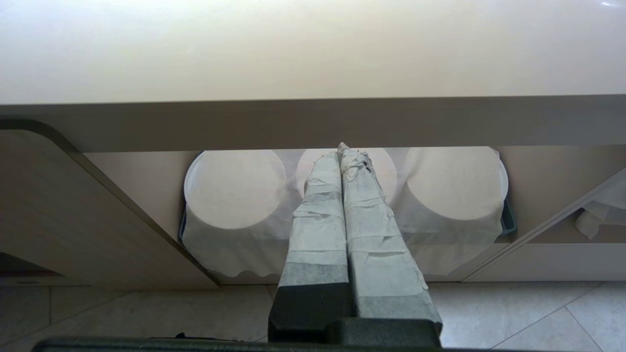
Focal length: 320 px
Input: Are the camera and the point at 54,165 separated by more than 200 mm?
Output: yes
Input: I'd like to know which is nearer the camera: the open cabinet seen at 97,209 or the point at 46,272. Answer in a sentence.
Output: It looks like the open cabinet seen at 97,209 is nearer.
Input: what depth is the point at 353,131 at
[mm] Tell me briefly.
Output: Around 373 mm.
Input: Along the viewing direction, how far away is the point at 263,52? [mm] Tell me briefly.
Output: About 359 mm.
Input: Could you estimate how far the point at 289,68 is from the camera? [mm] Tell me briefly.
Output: About 345 mm from the camera.
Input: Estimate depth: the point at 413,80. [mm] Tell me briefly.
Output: Depth: 334 mm.
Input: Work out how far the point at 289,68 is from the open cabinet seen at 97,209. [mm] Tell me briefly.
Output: 427 mm
